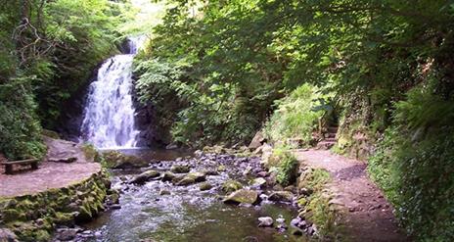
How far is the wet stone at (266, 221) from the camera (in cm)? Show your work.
Edge pixels: (258, 221), (273, 221)
True size ≈ 26.1 cm
Size in the image = 273 - 258 = 15 px
Focal length ≈ 430 px
Distance from the camera = focal length * true size / size in the image = 430 * 26.1 / 15 = 748.2 cm
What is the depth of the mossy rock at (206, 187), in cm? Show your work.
Edge pixels: (199, 188), (212, 185)
True size ≈ 32.2 cm
Size in the image = sqrt((212 - 199)^2 + (188 - 185)^2) = 13 px
Distance from the camera = focal length * true size / size in the image = 430 * 32.2 / 13 = 1065.1 cm
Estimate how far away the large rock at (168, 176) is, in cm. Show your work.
Edge pixels: (162, 176), (175, 176)
True size ≈ 33.8 cm
Size in the image = 175 - 162 = 13 px
Distance from the camera = focal length * true size / size in the image = 430 * 33.8 / 13 = 1118.0 cm
